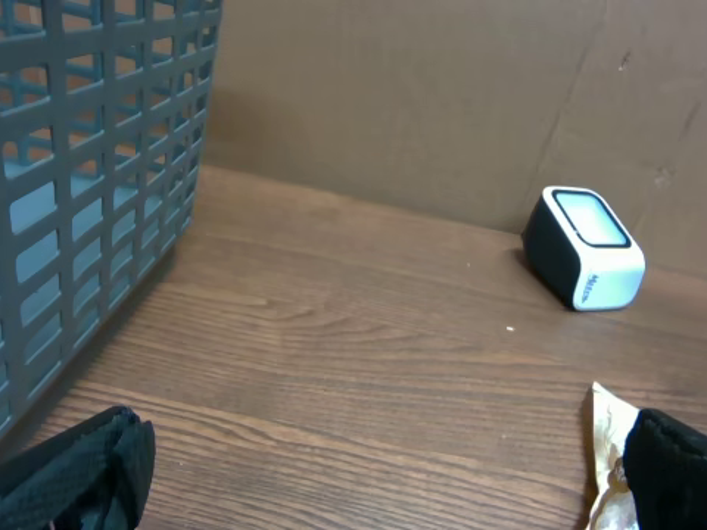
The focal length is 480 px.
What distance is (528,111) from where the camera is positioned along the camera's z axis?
549 mm

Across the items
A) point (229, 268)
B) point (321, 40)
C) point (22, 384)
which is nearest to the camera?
point (22, 384)

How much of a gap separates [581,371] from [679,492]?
353mm

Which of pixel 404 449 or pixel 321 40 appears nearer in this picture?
pixel 404 449

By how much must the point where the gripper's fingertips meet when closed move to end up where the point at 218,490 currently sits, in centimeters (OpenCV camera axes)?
(-7.4, 8.5, 15.8)

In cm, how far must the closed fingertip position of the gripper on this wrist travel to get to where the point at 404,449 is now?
21.9

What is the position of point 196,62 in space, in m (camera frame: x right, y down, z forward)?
(-0.102, -0.132, 0.315)

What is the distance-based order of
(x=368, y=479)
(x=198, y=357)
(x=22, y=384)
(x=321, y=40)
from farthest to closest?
(x=321, y=40)
(x=198, y=357)
(x=368, y=479)
(x=22, y=384)

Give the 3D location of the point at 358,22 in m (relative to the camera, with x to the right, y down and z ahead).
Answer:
(0.006, -0.270, 0.532)

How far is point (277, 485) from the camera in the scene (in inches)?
10.31

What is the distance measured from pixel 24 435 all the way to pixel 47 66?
0.633 ft

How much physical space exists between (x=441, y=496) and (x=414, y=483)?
0.02 m

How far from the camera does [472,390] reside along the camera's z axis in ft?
1.16

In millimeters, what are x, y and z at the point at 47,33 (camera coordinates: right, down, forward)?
(-106, -80, 169)

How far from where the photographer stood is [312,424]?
301 mm

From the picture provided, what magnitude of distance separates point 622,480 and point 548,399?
0.09 metres

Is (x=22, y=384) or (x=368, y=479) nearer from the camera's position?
(x=22, y=384)

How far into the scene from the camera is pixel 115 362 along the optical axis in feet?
1.03

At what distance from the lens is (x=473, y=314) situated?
0.44 meters

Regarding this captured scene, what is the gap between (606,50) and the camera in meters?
0.51

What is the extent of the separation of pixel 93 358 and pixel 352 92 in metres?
0.40

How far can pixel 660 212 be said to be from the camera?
58.3 cm

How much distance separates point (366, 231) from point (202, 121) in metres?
0.23

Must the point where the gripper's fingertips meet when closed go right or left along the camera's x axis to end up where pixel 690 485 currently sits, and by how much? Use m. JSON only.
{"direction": "right", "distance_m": 0.051}

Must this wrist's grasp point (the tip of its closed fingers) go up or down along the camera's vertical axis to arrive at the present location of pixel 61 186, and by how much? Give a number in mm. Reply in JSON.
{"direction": "up", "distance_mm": 67}

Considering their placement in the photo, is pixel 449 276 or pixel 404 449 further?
pixel 449 276

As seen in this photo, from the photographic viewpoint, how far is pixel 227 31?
558 mm
